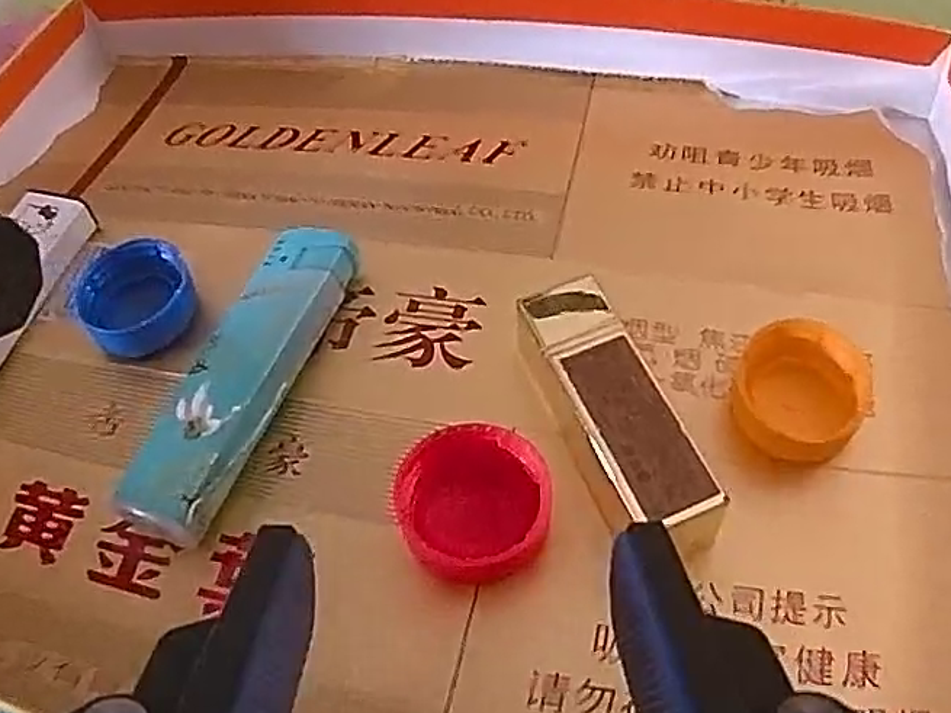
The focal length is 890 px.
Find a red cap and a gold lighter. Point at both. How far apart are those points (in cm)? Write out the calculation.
Red cap: at (474, 485), depth ≈ 17.6 cm
Gold lighter: at (642, 466), depth ≈ 16.1 cm
Difference across the image ≈ 3.2 cm
Depth difference = 17.6 − 16.1 = 1.5 cm
Straight-line distance = √(difference across the image² + depth difference²) = √(3.2² + 1.5²) = 3.5 cm
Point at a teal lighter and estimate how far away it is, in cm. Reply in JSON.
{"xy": [190, 459], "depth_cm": 17.6}
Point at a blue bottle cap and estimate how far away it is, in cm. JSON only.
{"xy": [134, 295], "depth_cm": 21.6}
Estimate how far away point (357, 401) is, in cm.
19.7
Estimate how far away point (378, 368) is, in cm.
20.3
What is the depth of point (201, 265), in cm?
22.8
